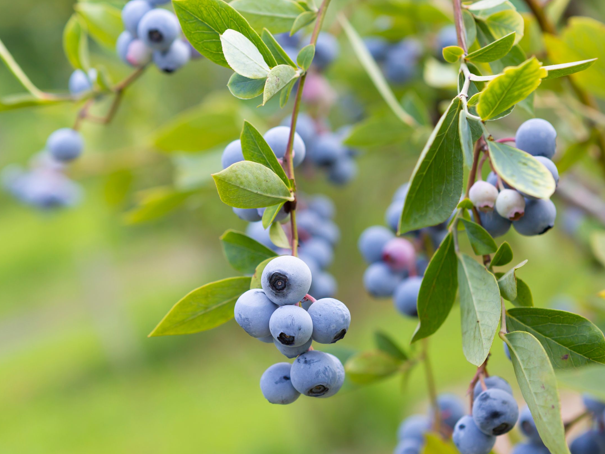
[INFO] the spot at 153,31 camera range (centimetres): 30.9
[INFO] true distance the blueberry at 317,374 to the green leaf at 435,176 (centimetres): 6.4
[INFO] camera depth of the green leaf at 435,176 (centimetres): 25.6
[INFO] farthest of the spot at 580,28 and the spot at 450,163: spot at 580,28
